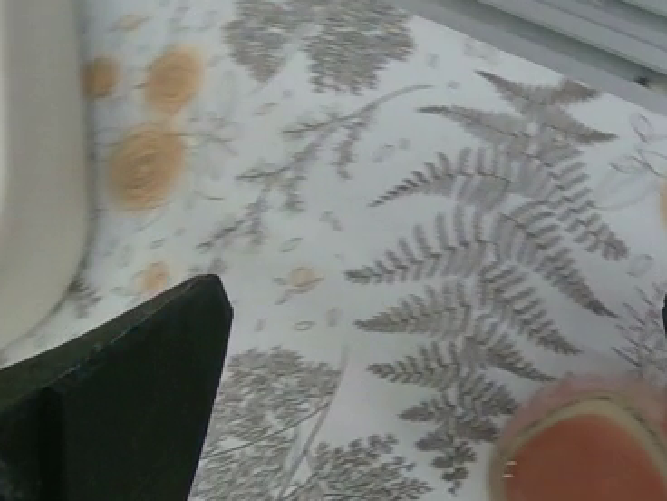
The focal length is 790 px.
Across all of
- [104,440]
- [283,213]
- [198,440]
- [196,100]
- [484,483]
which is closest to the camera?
[104,440]

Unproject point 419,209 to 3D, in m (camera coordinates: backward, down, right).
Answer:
(-0.303, -0.016, 0.034)

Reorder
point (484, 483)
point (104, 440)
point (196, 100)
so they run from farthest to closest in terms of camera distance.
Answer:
point (196, 100) → point (484, 483) → point (104, 440)

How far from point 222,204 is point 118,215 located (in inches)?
1.94

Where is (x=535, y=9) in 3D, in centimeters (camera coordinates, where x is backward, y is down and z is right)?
(-32.1, -10.2, 8.6)

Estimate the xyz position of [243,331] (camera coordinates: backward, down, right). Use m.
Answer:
(-0.319, 0.031, -0.034)

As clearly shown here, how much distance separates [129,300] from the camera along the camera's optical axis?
0.342 m

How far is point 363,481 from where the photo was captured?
28.7 cm

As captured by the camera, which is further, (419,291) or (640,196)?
(419,291)

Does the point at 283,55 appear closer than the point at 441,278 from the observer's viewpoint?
No

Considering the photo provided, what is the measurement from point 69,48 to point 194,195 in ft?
0.303

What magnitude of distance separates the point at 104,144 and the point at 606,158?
0.221m

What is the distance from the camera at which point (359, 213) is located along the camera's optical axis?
31.3cm

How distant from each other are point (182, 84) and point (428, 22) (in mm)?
115

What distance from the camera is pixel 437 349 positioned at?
0.946 ft

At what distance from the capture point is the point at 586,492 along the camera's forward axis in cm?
25.7

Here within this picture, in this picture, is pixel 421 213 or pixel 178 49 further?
pixel 178 49

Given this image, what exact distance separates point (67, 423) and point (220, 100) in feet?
0.885

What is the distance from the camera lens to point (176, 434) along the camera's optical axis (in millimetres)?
130

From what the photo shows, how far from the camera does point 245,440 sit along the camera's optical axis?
308 mm

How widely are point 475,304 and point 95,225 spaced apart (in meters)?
0.173

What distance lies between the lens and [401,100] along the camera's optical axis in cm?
31.8

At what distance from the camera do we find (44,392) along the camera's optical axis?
0.095 meters
